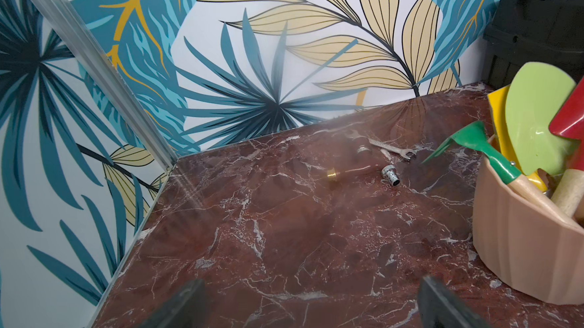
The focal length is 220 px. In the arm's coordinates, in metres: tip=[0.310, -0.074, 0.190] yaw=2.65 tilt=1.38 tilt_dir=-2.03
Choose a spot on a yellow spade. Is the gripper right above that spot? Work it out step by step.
Yellow spade: pixel (499, 111)
Where the gripper would land: below the picture
Offset right in the picture ~ 0.178 m
Offset up in the picture ~ 0.150 m
Picture right, in the arm's axes = (cos(yaw), sin(yaw)) = (cos(2.65), sin(2.65)) = (-0.882, 0.472)
Picture up, in the arm's axes = (-sin(yaw), cos(yaw)) = (-0.472, -0.882)
Move = offset right * picture right + offset up * picture up = 0.178 * (-0.882, 0.472) + 0.150 * (-0.472, -0.882) = (-0.228, -0.048) m
Goal = tip + move = (0.310, -0.074) + (-0.228, -0.048) = (0.082, -0.122) m
Distance to move = sqrt((-0.228)**2 + (-0.048)**2) = 0.233 m
Lined up (within 0.02 m)? 0.233 >= 0.02, so no
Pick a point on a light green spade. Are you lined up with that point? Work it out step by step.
Light green spade: pixel (537, 114)
Where the gripper would land: below the picture
Offset right in the picture ~ 0.218 m
Offset up in the picture ~ 0.152 m
Picture right, in the arm's axes = (cos(yaw), sin(yaw)) = (cos(2.65), sin(2.65)) = (-0.882, 0.472)
Picture up, in the arm's axes = (-sin(yaw), cos(yaw)) = (-0.472, -0.882)
Move = offset right * picture right + offset up * picture up = 0.218 * (-0.882, 0.472) + 0.152 * (-0.472, -0.882) = (-0.264, -0.031) m
Goal = tip + move = (0.310, -0.074) + (-0.264, -0.031) = (0.046, -0.105) m
Distance to move = sqrt((-0.264)**2 + (-0.031)**2) = 0.266 m
Lined up (within 0.02 m)? 0.266 >= 0.02, so no
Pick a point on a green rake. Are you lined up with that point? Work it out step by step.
Green rake: pixel (470, 138)
Where the gripper would land: below the picture
Offset right in the picture ~ 0.145 m
Offset up in the picture ~ 0.131 m
Picture right, in the arm's axes = (cos(yaw), sin(yaw)) = (cos(2.65), sin(2.65)) = (-0.882, 0.472)
Picture up, in the arm's axes = (-sin(yaw), cos(yaw)) = (-0.472, -0.882)
Move = offset right * picture right + offset up * picture up = 0.145 * (-0.882, 0.472) + 0.131 * (-0.472, -0.882) = (-0.190, -0.047) m
Goal = tip + move = (0.310, -0.074) + (-0.190, -0.047) = (0.120, -0.121) m
Distance to move = sqrt((-0.190)**2 + (-0.047)**2) = 0.196 m
Lined up (within 0.02 m)? 0.196 >= 0.02, so no
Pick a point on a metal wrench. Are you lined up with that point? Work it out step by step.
Metal wrench: pixel (388, 147)
Where the gripper would land: below the picture
Offset right in the picture ~ 0.125 m
Offset up in the picture ~ 0.305 m
Picture right, in the arm's axes = (cos(yaw), sin(yaw)) = (cos(2.65), sin(2.65)) = (-0.882, 0.472)
Picture up, in the arm's axes = (-sin(yaw), cos(yaw)) = (-0.472, -0.882)
Move = offset right * picture right + offset up * picture up = 0.125 * (-0.882, 0.472) + 0.305 * (-0.472, -0.882) = (-0.254, -0.210) m
Goal = tip + move = (0.310, -0.074) + (-0.254, -0.210) = (0.056, -0.284) m
Distance to move = sqrt((-0.254)**2 + (-0.210)**2) = 0.330 m
Lined up (within 0.02 m)? 0.330 >= 0.02, so no
